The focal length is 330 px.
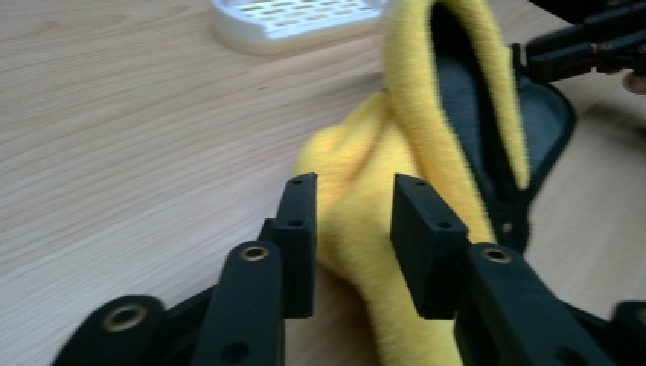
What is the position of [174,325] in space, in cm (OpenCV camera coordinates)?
(-2.8, 2.6, 6.1)

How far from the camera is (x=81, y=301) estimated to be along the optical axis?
12.8 cm

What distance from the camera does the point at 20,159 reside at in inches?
6.19

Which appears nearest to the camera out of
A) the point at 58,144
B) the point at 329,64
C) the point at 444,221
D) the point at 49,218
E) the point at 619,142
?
the point at 444,221

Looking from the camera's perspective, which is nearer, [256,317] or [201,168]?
[256,317]

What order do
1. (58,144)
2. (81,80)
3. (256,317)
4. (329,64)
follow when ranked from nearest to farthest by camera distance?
(256,317)
(58,144)
(81,80)
(329,64)

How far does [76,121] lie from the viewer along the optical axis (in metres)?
0.178

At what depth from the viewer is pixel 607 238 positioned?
0.210 meters

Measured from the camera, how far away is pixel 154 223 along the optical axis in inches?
6.02

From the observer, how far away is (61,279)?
131mm

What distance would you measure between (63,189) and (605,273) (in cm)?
29.4

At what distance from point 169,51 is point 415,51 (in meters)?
0.178

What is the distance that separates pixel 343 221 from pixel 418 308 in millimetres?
47

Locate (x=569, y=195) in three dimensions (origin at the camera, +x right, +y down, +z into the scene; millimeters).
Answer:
(171, 9, 228)

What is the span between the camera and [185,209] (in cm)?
16.0

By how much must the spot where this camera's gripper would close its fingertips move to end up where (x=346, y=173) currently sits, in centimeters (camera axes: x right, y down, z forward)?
(0.1, -1.2, 3.7)

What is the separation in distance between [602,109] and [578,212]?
0.545ft

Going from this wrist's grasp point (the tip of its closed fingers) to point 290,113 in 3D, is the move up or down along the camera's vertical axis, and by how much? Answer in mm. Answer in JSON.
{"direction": "up", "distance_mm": 53}

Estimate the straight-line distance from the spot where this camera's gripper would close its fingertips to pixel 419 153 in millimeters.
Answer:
47

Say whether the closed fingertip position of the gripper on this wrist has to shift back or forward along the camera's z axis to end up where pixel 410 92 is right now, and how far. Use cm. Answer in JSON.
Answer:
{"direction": "forward", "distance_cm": 2.1}

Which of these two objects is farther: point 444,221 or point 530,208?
point 530,208

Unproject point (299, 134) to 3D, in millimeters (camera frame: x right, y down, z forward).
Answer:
(-15, -30, 207)

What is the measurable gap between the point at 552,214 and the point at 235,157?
20.3 centimetres

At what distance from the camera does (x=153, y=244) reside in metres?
0.147

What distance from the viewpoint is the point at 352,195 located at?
0.131 m

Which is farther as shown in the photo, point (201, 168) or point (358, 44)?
point (358, 44)

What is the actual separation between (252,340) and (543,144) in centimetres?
27.4
